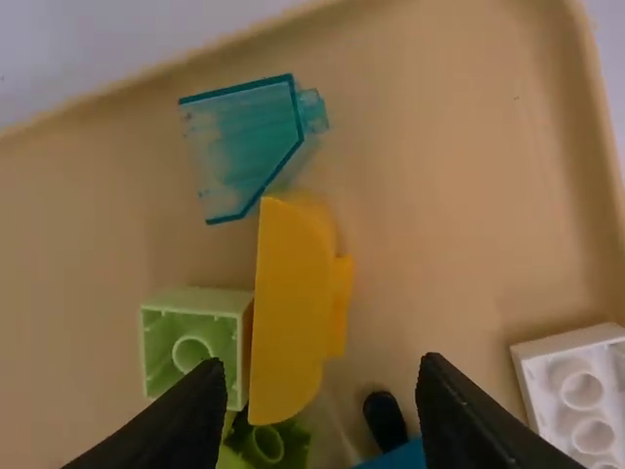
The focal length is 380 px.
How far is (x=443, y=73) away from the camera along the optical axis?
0.113 m

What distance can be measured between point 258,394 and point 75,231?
92 mm

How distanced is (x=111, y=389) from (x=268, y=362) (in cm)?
8.6

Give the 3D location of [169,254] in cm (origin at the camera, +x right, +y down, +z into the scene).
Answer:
(-5.5, 0.6, 13.7)

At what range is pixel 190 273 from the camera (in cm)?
13.7

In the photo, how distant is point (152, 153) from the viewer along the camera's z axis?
5.12 inches

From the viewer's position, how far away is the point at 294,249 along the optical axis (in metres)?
0.100

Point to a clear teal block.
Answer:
(248, 147)

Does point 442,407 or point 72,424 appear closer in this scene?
point 442,407

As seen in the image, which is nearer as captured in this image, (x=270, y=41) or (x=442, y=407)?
(x=442, y=407)

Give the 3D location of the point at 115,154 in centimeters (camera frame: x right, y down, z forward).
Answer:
(-7.2, -2.9, 13.2)

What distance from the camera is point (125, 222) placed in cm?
13.7

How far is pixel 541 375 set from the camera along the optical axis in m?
0.117

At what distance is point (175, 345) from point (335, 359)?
0.055 m

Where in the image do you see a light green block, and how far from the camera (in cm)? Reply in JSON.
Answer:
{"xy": [193, 342], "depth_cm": 11.9}

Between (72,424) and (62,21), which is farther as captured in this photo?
(72,424)

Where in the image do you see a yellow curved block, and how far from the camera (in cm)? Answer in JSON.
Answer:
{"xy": [291, 307], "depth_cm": 10.3}

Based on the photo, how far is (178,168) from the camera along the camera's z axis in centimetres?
13.0

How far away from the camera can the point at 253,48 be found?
118 mm
